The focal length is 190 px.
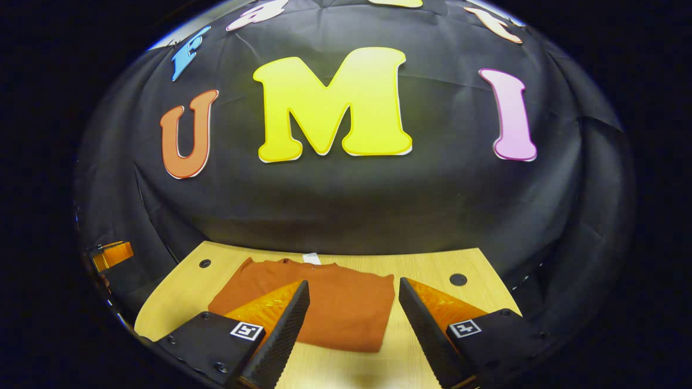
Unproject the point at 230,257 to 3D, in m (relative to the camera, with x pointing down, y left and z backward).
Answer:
(0.267, 0.447, -0.592)

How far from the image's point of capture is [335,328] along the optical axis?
1.030 ft

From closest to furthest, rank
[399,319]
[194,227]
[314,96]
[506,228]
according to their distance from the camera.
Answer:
1. [399,319]
2. [314,96]
3. [506,228]
4. [194,227]

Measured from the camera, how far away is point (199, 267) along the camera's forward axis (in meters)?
0.515

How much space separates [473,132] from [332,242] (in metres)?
0.561

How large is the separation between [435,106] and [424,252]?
1.704 ft

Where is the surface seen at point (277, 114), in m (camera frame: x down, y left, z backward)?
(-0.239, 0.179, -0.430)

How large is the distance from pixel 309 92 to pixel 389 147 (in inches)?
10.07

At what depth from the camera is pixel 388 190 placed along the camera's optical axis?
1.577 feet

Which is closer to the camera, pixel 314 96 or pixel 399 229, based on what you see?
pixel 314 96

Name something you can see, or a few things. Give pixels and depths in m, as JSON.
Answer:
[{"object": "rust garment", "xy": [341, 309], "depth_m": 0.369}]

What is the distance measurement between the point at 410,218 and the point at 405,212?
2.9cm

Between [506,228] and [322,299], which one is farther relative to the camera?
[506,228]

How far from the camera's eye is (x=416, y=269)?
0.513 metres

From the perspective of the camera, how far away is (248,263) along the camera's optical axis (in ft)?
1.833

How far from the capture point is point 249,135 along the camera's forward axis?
46.0 cm

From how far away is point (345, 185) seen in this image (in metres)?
0.486

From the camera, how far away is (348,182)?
482 millimetres
